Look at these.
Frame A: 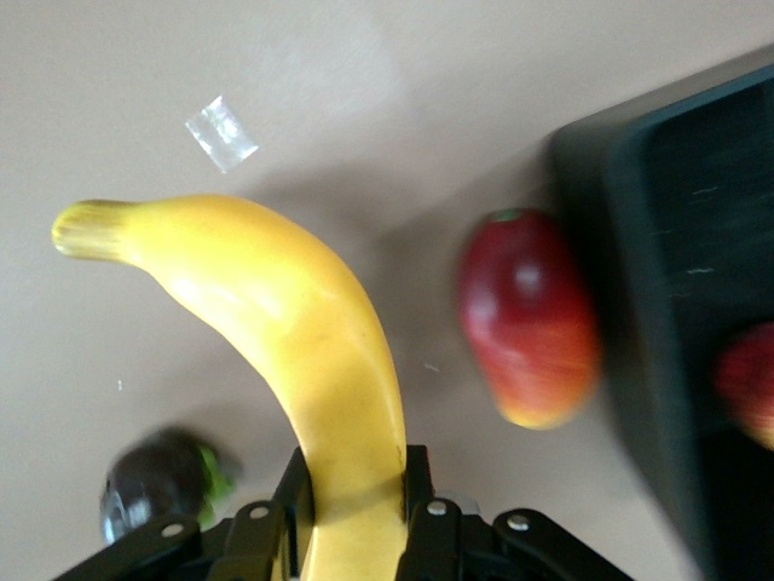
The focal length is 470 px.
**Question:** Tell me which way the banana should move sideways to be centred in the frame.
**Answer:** Right.

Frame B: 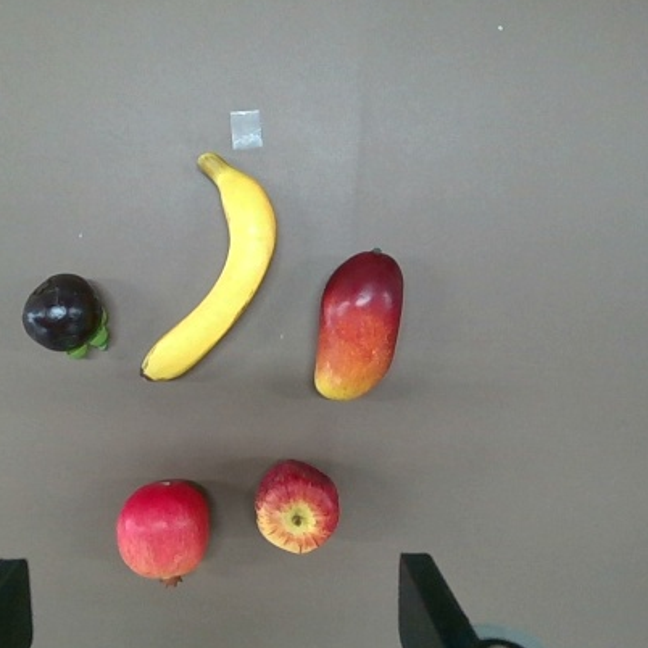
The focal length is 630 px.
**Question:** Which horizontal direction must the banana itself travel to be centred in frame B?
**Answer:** Right.

